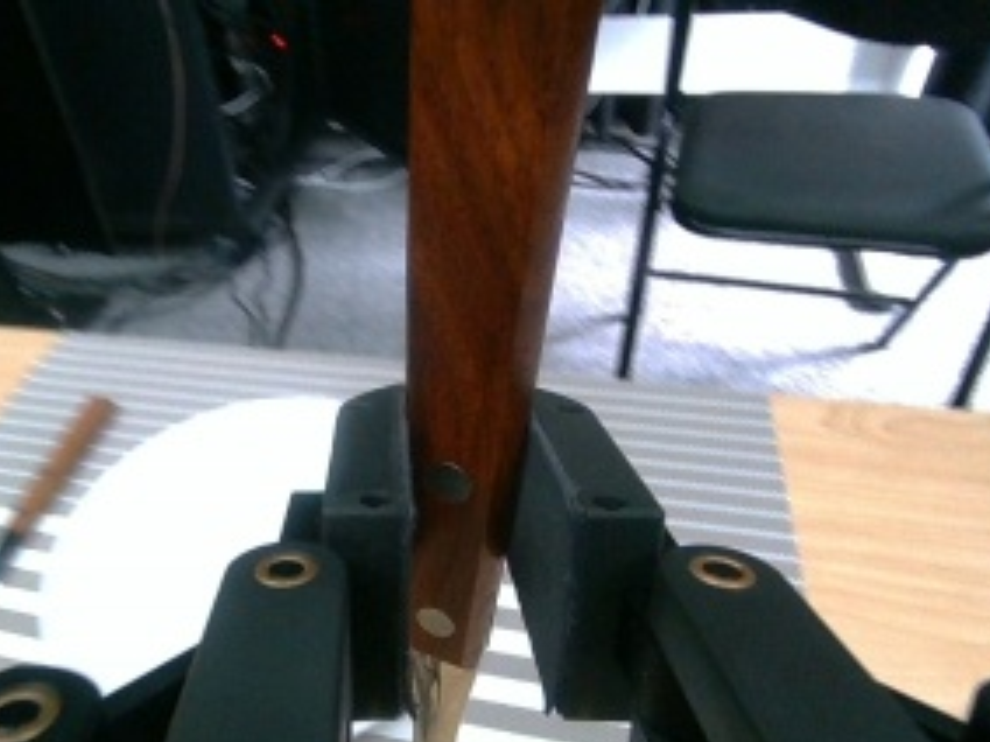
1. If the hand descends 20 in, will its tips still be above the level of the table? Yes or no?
no
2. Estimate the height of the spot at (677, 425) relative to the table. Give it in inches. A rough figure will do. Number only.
0
